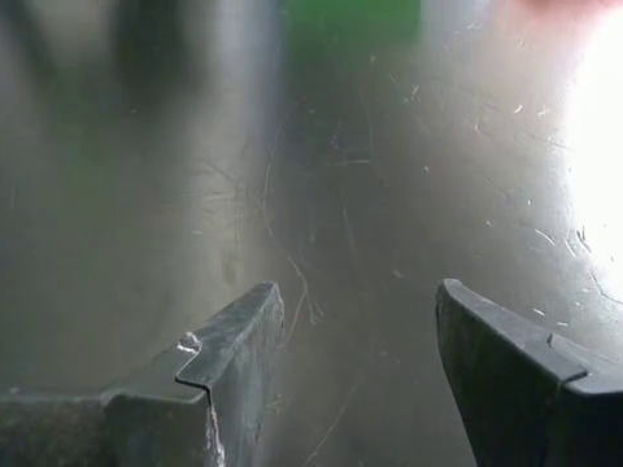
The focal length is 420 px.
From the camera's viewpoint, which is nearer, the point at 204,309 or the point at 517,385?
the point at 517,385

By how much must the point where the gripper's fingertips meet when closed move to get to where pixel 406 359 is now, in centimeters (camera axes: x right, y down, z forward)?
(2.7, 3.6, 7.3)

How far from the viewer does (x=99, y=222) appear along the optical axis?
0.708 ft

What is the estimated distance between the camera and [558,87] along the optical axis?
11.95 inches

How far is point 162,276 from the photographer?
0.656 ft

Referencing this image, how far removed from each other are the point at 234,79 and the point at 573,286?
24.0cm

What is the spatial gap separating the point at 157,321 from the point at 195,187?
0.078 metres

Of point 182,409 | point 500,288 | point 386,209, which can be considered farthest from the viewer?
point 386,209

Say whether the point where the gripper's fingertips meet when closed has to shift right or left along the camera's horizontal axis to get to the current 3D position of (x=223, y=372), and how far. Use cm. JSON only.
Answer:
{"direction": "left", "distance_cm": 2.7}

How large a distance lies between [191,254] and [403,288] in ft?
0.341

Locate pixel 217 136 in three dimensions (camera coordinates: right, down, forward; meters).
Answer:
(-0.056, -0.058, 0.255)

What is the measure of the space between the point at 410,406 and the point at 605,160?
0.209 m

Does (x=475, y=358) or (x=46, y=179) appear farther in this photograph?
(x=46, y=179)

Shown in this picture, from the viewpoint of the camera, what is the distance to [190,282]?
0.199 meters

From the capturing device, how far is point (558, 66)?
0.319 metres

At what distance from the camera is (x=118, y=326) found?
18.5 centimetres

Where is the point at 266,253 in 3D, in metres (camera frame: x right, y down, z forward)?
(-0.022, 0.010, 0.210)

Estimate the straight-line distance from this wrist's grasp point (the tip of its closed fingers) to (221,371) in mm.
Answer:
54

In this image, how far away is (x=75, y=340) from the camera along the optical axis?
181 mm

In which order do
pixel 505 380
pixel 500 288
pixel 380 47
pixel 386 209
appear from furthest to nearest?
pixel 380 47 → pixel 386 209 → pixel 500 288 → pixel 505 380

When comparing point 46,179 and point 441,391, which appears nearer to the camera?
point 441,391

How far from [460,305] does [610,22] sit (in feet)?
1.367

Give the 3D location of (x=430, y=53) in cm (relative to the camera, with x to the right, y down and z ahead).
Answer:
(9.1, -13.8, 31.9)

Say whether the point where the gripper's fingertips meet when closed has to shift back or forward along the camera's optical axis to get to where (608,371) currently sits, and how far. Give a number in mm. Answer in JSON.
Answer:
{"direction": "back", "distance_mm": 48}

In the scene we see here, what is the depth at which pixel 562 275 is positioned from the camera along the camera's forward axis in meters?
0.211

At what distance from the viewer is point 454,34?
33.7 centimetres

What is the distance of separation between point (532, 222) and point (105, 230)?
0.226 metres
